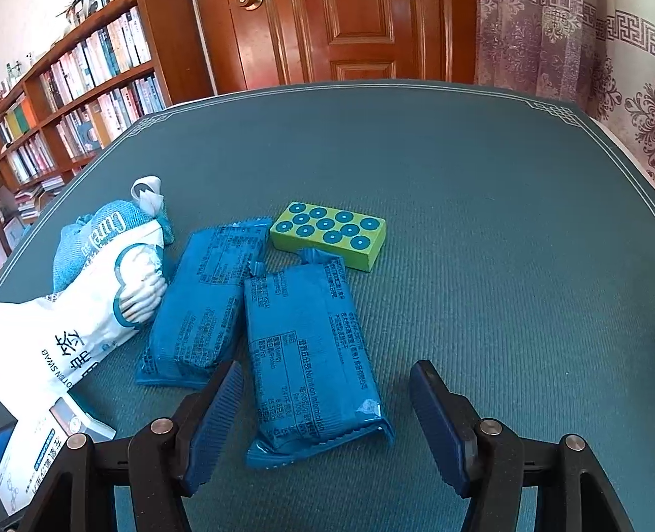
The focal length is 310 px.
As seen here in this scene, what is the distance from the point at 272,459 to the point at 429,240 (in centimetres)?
14.1

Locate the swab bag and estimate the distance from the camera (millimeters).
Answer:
[85,323], 110 millimeters

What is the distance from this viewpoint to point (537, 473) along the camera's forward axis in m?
0.054

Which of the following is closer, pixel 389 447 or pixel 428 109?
pixel 389 447

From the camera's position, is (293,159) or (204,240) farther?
(293,159)

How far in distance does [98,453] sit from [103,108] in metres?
1.267

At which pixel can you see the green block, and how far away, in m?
[329,235], 0.166 m

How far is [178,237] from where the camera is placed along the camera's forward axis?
20.8cm

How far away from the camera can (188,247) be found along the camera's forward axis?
0.529 ft

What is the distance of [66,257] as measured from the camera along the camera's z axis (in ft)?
0.538

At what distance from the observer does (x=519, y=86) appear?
0.389 metres

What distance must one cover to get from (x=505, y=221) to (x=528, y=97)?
0.335m

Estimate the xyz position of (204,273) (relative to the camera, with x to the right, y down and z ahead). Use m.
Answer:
(-0.063, 0.003, 0.150)

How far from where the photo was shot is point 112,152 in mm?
386

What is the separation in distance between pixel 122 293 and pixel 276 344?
0.079 m

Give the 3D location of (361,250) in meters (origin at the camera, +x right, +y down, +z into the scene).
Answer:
(0.017, -0.008, 0.157)

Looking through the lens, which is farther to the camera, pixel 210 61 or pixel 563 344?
pixel 210 61

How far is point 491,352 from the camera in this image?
125 mm

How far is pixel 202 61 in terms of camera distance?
2.715 feet

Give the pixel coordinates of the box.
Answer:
(27, 466)
